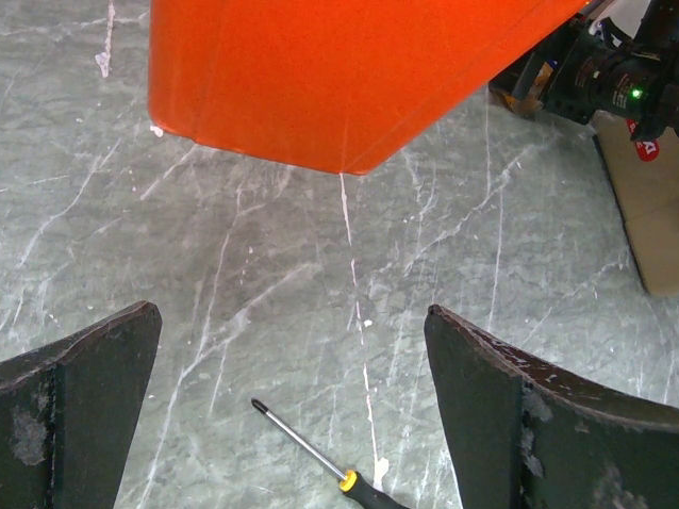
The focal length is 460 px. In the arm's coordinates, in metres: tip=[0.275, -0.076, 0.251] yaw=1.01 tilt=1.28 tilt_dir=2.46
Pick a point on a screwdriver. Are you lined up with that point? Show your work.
Screwdriver: at (352, 489)
Going straight down, the gripper lands at: (181, 383)
Error right in the image ≈ 0.139 m
Error up in the image ≈ -0.077 m
Image right, in the arm's axes = (cos(yaw), sin(yaw)) = (cos(1.01), sin(1.01)) = (0.532, 0.847)
Image up, in the arm's axes = (-sin(yaw), cos(yaw)) = (-0.847, 0.532)
Move = error right * image right + error up * image up = 0.139 * (0.532, 0.847) + (-0.077) * (-0.847, 0.532) = (0.139, 0.077) m
New position = tip + move = (0.275, -0.076) + (0.139, 0.077) = (0.414, 0.001) m
Length of the move = sqrt(0.139^2 + 0.077^2) = 0.159 m
Lined up (within 0.02 m)? 0.159 >= 0.02, so no
